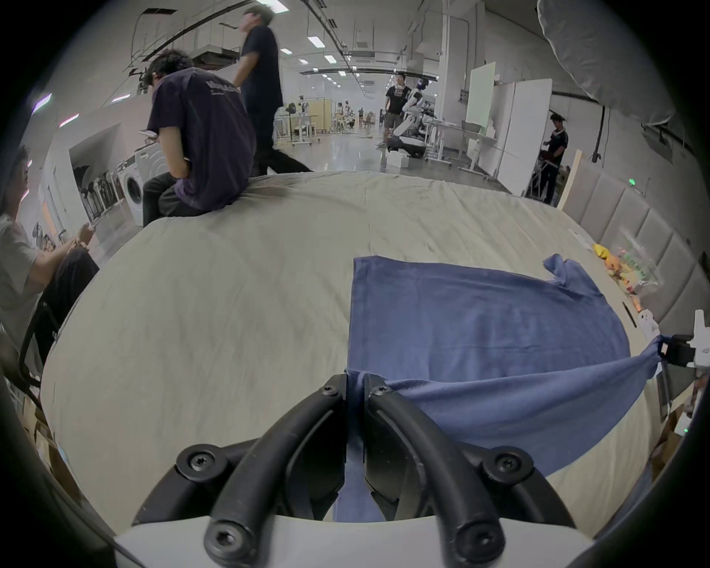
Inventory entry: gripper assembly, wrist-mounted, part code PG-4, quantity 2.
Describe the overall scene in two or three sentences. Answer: A black two-fingered gripper holds a blue cloth over a large surface covered with a pale sheet, while another gripper at the right holds a corner of the same cloth. Several people sit, stand or walk around a bright, spacious indoor room. Ceiling lights, white panels and assorted equipment fill the background.
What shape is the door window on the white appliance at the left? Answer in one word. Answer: Round
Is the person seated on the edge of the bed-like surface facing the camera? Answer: No, their back is turned.
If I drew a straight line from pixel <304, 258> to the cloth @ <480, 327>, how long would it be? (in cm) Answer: 30.6
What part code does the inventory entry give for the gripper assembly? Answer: The part code for the gripper assembly is PG-4.
